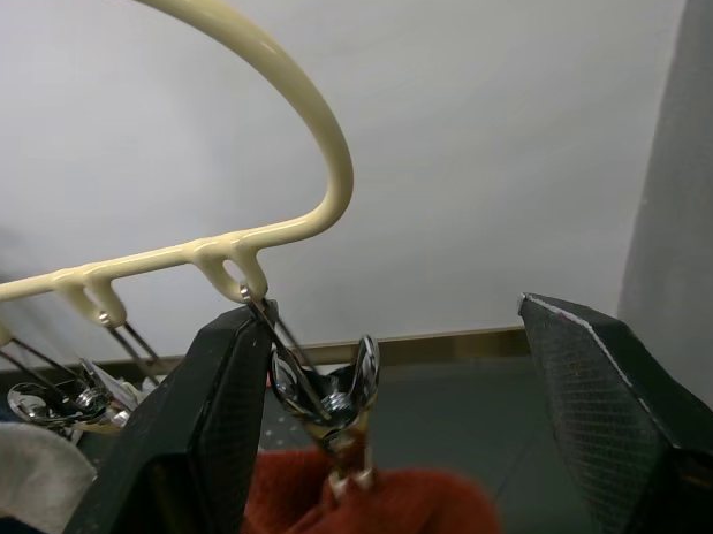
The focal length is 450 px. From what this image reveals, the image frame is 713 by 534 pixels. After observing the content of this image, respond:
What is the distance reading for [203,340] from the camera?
8.3 cm

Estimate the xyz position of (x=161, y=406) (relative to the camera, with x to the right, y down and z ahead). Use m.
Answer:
(-0.029, 0.021, 0.067)

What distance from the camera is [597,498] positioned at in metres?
0.072

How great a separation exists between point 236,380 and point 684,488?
0.220 feet

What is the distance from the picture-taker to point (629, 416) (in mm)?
65

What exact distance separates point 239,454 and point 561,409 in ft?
0.195

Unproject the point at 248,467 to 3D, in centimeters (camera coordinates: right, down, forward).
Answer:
(-1.9, 3.5, 7.8)

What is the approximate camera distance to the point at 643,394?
2.56 inches

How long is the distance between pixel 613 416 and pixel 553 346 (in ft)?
0.075

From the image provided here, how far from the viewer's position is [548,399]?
0.094 meters

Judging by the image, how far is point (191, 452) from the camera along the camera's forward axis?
0.198 feet

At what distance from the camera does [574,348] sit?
81 millimetres

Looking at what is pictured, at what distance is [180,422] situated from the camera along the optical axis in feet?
0.209

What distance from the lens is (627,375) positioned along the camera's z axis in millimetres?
68

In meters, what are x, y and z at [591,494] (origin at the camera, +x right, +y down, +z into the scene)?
(0.039, 0.038, 0.073)
